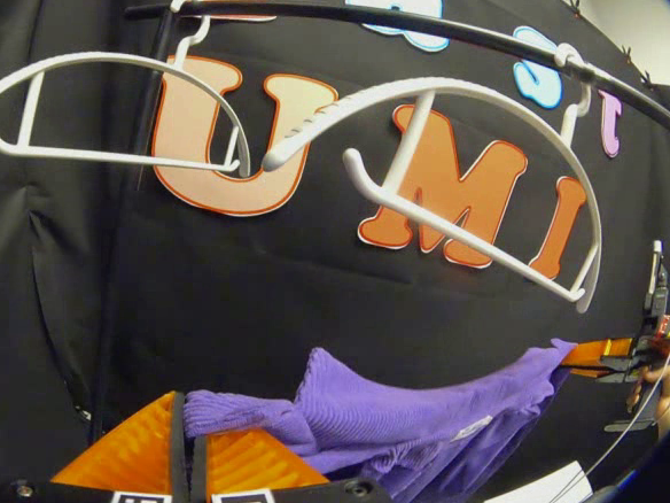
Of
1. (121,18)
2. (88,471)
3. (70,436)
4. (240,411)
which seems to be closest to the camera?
(88,471)

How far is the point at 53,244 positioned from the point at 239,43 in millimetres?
618

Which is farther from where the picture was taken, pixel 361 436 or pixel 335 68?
pixel 335 68

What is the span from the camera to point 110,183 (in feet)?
2.139

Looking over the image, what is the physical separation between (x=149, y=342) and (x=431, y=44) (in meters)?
0.994

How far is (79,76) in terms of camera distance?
0.518m

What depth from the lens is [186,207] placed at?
671mm

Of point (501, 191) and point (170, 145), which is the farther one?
point (501, 191)

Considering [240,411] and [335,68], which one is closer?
[240,411]

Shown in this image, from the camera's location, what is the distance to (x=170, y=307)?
2.441 ft

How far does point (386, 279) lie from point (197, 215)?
426mm

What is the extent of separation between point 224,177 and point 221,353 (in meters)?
0.459

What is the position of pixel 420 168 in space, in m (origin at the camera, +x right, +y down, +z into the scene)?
(0.182, -0.179, 0.715)

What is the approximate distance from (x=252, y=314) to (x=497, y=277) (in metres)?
0.607

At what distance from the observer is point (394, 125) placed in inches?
26.91

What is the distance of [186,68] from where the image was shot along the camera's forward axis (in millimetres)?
535

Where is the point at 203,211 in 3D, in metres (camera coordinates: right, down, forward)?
(-0.255, -0.088, 0.679)

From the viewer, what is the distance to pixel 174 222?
0.678 meters

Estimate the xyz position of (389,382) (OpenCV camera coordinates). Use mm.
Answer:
(167, 378, 904)

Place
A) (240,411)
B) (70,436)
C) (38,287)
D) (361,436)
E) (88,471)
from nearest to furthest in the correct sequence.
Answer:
(88,471) → (240,411) → (361,436) → (38,287) → (70,436)

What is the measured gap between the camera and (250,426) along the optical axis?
0.117m

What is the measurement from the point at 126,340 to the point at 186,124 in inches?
23.49

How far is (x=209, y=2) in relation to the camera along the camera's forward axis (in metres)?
0.245
